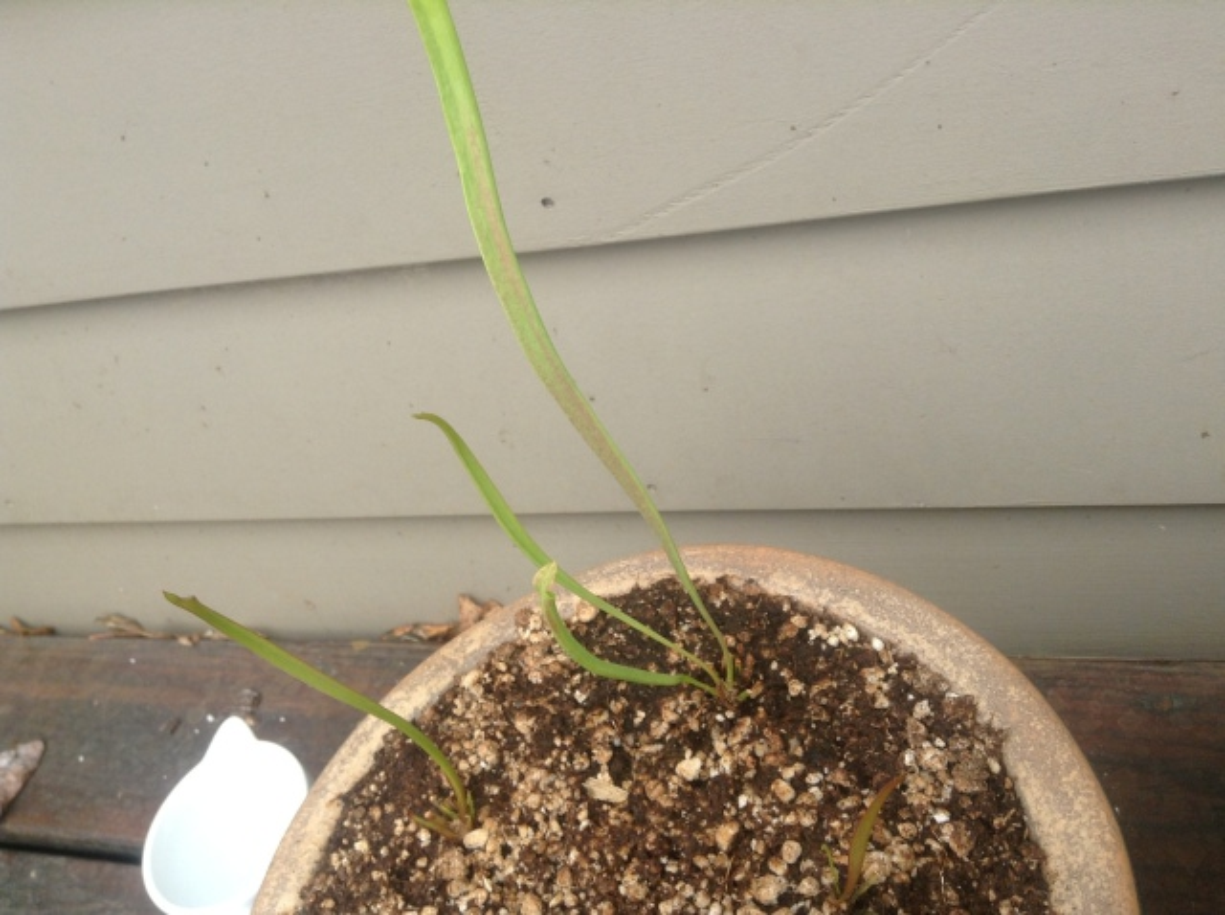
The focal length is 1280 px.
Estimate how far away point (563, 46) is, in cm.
44.8
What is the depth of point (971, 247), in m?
0.472
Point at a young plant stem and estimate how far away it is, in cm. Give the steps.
Location: (355, 699)
Opposite edges: (163, 592), (473, 806)
Span in pixels = √((473 − 163)² + (806 − 592)²) = 377 px
True span ≈ 10.4 cm
Distance from the camera = focal length × true span ÷ span in pixels = 1280 × 10.4 ÷ 377 = 35.3 cm
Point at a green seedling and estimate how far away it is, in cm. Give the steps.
Location: (577, 590)
Opposite edges: (416, 414), (722, 697)
Span in pixels = √((722 − 416)² + (697 − 414)²) = 417 px
True span ≈ 11.4 cm
Distance from the camera = focal length × true span ÷ span in pixels = 1280 × 11.4 ÷ 417 = 35.0 cm
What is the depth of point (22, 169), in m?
0.512
